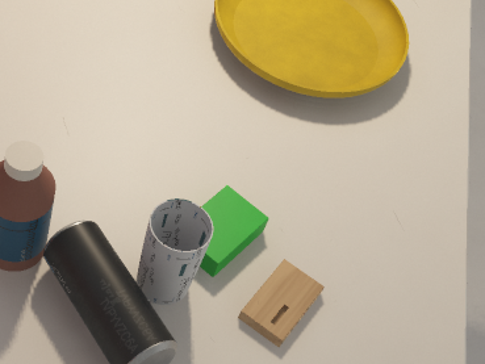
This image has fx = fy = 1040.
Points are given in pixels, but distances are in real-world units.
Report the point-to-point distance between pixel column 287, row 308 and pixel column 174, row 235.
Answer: 11.6 centimeters
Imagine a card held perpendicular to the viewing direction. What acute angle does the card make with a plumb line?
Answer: 49°
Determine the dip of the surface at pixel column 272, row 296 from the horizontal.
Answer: 0°
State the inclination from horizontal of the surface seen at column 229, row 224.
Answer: 0°
